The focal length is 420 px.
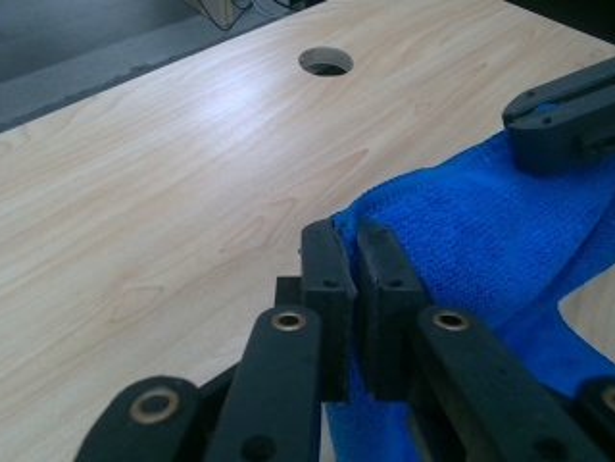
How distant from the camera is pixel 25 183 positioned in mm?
269

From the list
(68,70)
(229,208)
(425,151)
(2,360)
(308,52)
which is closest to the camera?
(2,360)

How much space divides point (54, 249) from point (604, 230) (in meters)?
0.273

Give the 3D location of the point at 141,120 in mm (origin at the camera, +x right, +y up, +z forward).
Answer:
(-126, 84, 314)

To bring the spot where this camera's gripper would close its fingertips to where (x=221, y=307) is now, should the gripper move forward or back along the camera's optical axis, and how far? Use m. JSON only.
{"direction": "forward", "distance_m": 0.111}

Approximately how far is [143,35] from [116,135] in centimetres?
142.4

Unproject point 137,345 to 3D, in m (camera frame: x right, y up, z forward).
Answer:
(-0.086, -0.058, 0.208)

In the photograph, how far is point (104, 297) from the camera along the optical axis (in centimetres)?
22.3

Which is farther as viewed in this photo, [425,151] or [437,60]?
[437,60]

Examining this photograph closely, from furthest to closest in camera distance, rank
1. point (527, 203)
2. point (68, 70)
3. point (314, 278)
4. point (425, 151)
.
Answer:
1. point (68, 70)
2. point (425, 151)
3. point (527, 203)
4. point (314, 278)

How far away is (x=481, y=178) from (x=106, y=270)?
0.657 ft

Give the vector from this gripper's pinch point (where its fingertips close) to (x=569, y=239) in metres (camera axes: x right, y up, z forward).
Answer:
(0.081, 0.005, 0.028)

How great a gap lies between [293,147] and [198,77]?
0.116 metres

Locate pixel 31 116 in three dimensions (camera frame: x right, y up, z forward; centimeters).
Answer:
(-80.4, 33.4, 119.3)

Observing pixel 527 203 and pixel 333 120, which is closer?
pixel 527 203

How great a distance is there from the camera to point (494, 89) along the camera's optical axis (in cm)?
36.4

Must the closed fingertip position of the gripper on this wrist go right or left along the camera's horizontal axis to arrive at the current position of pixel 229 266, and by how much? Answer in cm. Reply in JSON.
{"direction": "left", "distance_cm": 5.3}

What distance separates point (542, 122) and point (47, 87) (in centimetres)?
150.3

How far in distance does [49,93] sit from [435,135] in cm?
134.3

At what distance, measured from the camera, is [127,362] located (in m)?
0.203

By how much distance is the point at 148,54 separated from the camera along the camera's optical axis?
4.670 ft

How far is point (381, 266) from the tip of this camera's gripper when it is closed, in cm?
3.1

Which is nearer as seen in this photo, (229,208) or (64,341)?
(64,341)

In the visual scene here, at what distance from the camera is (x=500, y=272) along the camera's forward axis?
4.66 inches

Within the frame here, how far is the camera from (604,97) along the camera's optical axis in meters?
0.132

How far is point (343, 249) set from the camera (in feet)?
0.313

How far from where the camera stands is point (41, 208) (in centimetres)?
25.8
